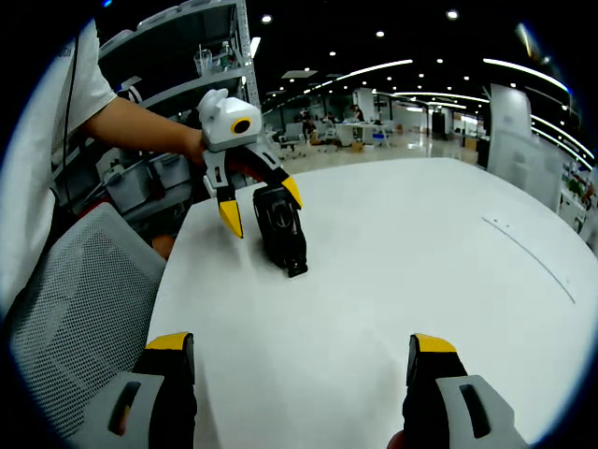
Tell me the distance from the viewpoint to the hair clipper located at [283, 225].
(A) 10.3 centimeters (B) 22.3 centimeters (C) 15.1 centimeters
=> (B)
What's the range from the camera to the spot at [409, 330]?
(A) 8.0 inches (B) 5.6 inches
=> (B)
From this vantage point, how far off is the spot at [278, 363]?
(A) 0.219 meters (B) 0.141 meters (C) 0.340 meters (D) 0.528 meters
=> (B)
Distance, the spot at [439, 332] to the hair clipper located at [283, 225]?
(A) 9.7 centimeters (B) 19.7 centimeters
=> (B)
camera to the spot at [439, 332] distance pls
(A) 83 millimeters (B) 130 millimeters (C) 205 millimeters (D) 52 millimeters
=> (B)
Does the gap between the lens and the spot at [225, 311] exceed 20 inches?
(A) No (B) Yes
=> (A)
